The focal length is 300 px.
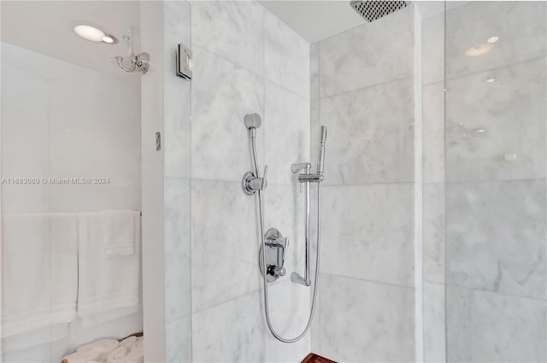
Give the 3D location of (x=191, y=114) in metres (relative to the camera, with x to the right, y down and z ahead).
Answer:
(-0.27, -0.23, 1.01)

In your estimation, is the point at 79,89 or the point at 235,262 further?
the point at 235,262

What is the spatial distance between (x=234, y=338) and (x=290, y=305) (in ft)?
1.25

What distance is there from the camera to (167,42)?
2.78 feet

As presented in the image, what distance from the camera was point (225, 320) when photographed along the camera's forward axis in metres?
1.11

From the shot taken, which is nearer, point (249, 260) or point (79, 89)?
point (79, 89)

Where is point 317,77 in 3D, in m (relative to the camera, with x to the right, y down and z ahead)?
(0.23, -0.55, 1.60)

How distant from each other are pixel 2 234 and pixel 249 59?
0.99 m

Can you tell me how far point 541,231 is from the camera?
929 millimetres

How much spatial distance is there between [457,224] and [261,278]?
80 centimetres

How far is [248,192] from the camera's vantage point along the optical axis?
1.21 meters

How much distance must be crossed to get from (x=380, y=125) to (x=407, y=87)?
0.19 m

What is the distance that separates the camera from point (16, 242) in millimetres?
778

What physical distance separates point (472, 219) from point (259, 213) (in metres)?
0.79

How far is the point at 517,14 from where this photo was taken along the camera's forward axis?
0.98 m

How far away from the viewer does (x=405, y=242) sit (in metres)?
1.30

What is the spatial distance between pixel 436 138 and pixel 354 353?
1061 millimetres

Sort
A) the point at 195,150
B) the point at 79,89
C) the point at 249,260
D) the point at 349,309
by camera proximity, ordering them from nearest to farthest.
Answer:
the point at 79,89, the point at 195,150, the point at 249,260, the point at 349,309

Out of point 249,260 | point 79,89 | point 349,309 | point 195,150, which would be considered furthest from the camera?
point 349,309

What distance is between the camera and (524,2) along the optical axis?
97 cm

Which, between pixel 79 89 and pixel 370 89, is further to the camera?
pixel 370 89

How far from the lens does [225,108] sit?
114 centimetres

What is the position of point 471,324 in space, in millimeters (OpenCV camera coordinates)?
(712, 513, 1087)
